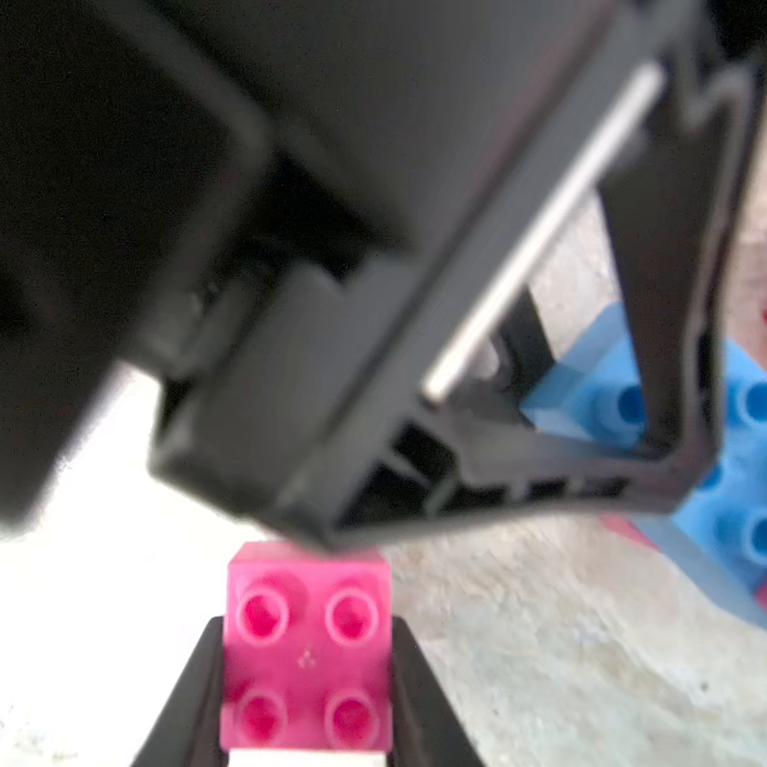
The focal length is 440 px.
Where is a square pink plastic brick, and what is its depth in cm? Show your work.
Position in the image: (308, 620)
Edge pixels: (224, 646), (390, 647)
Apparent size = √((390 − 224)² + (647 − 646)²) = 166 px
True size ≈ 3.2 cm
Distance from the camera = focal length × true size ÷ apparent size = 440 × 3.2 ÷ 166 = 8.5 cm
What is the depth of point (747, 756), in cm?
11.8
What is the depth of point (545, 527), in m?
0.122
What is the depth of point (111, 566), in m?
0.125
